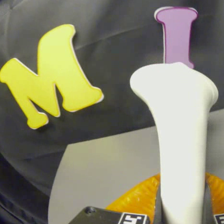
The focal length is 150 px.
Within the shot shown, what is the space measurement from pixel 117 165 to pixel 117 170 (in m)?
0.01

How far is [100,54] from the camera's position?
45.2 cm

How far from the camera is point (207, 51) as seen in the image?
410mm

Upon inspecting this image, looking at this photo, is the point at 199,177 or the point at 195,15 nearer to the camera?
the point at 199,177

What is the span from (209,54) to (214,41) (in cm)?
5.7

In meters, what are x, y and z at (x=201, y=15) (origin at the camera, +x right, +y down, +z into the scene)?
(0.237, -0.368, 0.344)

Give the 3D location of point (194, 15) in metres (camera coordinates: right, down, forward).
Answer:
(0.215, -0.363, 0.351)

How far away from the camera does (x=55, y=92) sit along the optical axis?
0.50m

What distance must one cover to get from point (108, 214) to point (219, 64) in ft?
1.83

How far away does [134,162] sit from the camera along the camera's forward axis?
9.71 inches

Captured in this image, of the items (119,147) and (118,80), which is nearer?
(119,147)

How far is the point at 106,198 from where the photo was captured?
0.20 metres

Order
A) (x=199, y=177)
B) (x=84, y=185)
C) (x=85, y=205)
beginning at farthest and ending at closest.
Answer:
(x=84, y=185)
(x=85, y=205)
(x=199, y=177)

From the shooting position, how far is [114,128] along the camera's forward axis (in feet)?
1.95

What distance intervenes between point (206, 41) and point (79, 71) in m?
0.43

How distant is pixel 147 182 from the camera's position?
0.12 m

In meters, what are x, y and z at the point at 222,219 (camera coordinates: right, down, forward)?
(0.046, 0.066, 0.045)

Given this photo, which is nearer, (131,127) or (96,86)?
(96,86)

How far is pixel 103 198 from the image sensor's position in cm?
20.5

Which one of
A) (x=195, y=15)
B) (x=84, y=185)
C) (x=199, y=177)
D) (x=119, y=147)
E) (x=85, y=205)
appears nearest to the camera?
(x=199, y=177)

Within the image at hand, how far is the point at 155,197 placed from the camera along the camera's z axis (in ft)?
0.31

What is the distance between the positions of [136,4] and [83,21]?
0.549 ft

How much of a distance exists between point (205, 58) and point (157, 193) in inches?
20.25
